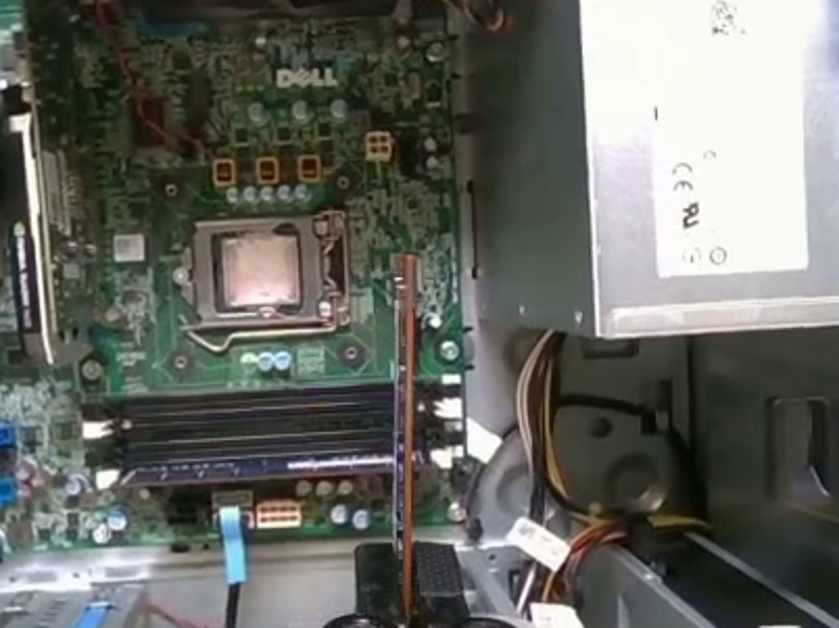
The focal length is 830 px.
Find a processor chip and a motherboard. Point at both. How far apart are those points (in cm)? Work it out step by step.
Processor chip: at (259, 261), depth ≈ 35.8 cm
Motherboard: at (157, 220), depth ≈ 36.1 cm
Offset in the image plane ≈ 4.9 cm
Depth offset = 36.1 - 35.8 = 0.3 cm
Distance = √(offset in the image plane² + depth offset²) = √(4.9² + 0.3²) = 4.9 cm
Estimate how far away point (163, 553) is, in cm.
37.6
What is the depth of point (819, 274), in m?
0.228
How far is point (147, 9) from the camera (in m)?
0.291
